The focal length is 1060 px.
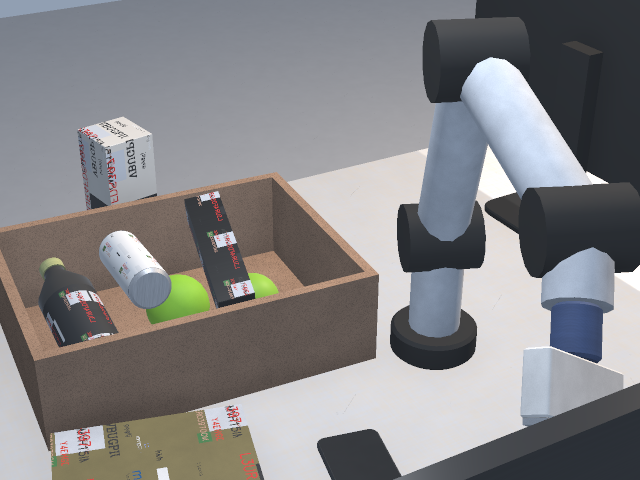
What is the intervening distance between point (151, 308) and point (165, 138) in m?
2.930

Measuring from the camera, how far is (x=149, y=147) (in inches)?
55.30

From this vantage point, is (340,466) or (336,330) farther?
(336,330)

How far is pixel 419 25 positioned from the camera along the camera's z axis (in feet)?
17.512

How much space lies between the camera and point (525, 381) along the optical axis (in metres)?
0.862

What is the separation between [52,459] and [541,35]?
0.906m

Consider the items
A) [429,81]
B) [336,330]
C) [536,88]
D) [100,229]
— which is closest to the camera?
[429,81]

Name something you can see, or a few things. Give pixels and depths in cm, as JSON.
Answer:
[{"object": "box", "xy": [218, 250], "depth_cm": 128.8}]

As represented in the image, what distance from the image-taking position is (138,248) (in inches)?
50.87

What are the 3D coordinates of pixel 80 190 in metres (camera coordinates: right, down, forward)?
(-0.845, -0.175, 3.730)

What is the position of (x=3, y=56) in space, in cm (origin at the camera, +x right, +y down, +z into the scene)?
(-147.2, -85.3, 491.8)

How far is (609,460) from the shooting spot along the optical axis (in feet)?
2.237

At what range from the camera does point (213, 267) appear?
1271mm

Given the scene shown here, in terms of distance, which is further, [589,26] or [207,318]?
[589,26]

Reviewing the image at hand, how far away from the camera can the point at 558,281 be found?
900mm

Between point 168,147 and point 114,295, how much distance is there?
2.693 metres

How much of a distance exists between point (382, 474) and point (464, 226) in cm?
29.0

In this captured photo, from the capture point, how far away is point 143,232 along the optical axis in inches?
55.30
